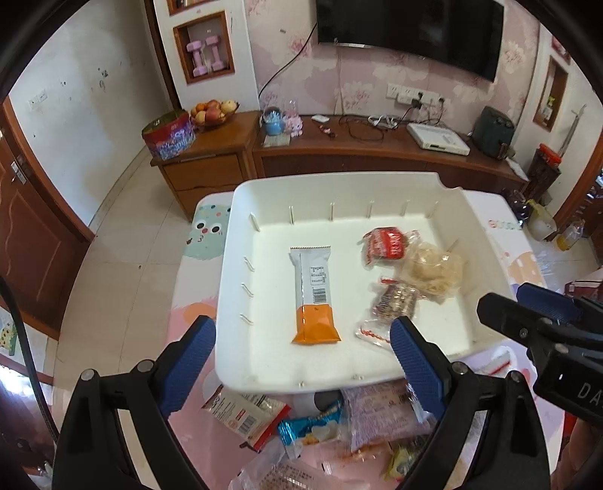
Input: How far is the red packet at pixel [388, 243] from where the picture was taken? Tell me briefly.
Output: That's 28.7cm.
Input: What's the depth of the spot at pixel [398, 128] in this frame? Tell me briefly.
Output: The depth is 108.2cm.
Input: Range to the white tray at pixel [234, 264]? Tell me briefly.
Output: Estimated at 24.5cm.
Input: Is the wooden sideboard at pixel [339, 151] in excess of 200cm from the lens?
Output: No.
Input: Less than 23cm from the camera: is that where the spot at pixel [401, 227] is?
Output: No.
